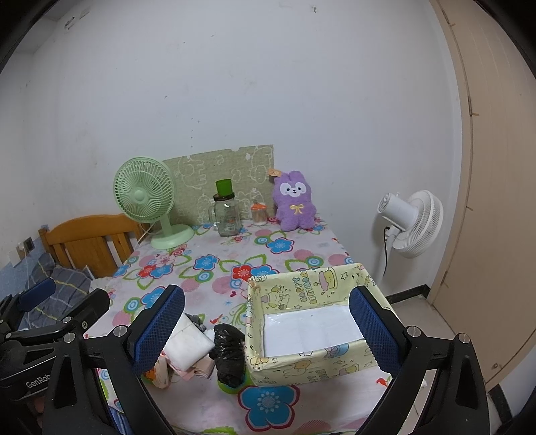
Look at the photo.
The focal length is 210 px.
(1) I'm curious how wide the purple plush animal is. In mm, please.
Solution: about 122 millimetres
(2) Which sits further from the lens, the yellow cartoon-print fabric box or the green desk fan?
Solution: the green desk fan
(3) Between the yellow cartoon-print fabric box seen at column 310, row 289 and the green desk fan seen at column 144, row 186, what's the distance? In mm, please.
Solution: about 517 millimetres
